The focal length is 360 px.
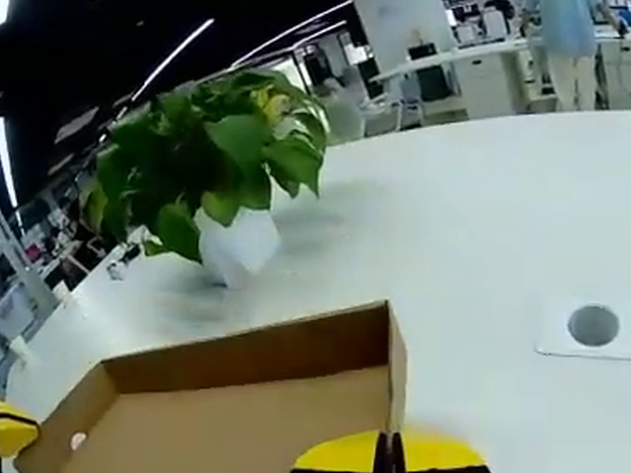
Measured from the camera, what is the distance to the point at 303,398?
0.20 m

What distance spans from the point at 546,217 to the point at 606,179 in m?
0.13

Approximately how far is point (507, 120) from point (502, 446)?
0.70 metres

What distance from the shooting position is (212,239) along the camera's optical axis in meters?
0.48

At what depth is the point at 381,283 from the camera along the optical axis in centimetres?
37.7

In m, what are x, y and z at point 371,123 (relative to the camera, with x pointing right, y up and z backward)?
(0.602, 1.325, -3.971)

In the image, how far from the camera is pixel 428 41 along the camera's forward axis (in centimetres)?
434.9

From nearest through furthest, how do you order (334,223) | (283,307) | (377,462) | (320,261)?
1. (377,462)
2. (283,307)
3. (320,261)
4. (334,223)

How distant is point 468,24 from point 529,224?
5137 mm

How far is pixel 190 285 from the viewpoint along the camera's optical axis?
0.63m

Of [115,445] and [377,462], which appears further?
[115,445]

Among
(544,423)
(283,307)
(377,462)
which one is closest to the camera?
(377,462)

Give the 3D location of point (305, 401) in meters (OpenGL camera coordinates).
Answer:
(-0.009, -0.100, -0.202)

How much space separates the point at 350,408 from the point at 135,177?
0.36 metres

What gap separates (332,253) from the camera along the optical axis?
482 millimetres

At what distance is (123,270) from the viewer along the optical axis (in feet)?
3.28

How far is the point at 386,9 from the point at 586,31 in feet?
11.83

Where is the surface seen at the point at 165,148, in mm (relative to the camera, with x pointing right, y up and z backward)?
(-179, 104, -385)

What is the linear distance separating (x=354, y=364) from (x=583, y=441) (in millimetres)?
158

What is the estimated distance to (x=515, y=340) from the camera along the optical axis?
23.4 cm

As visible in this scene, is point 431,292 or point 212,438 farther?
point 431,292

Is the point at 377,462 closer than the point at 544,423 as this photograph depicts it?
Yes

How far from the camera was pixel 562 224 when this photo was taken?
31.7cm
